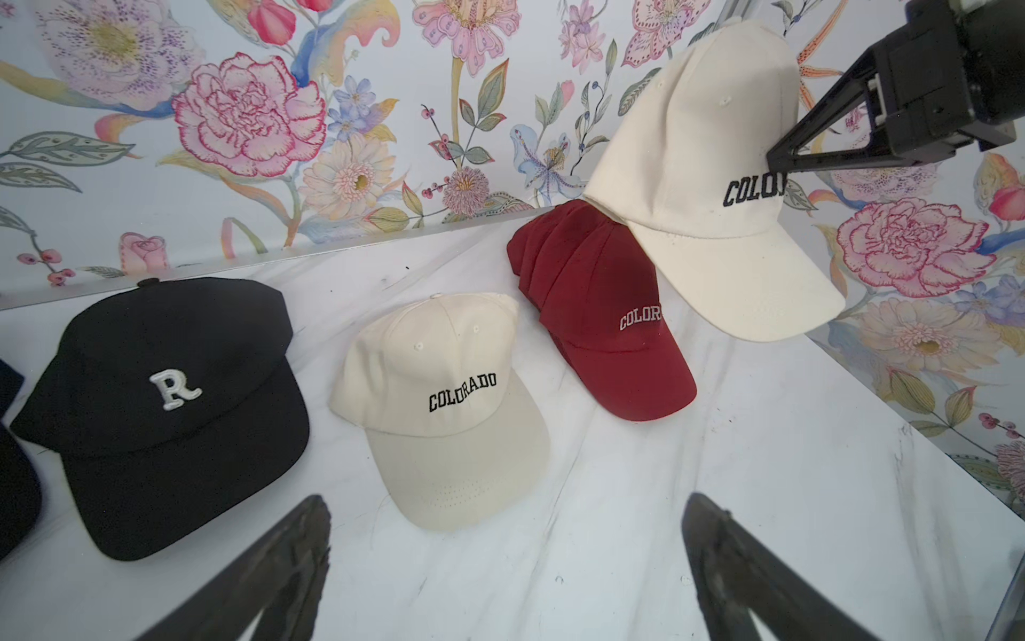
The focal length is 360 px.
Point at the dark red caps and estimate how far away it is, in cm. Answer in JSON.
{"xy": [599, 311], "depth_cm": 42.6}
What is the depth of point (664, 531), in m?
0.357
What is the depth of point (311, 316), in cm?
44.7
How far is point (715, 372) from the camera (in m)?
0.505
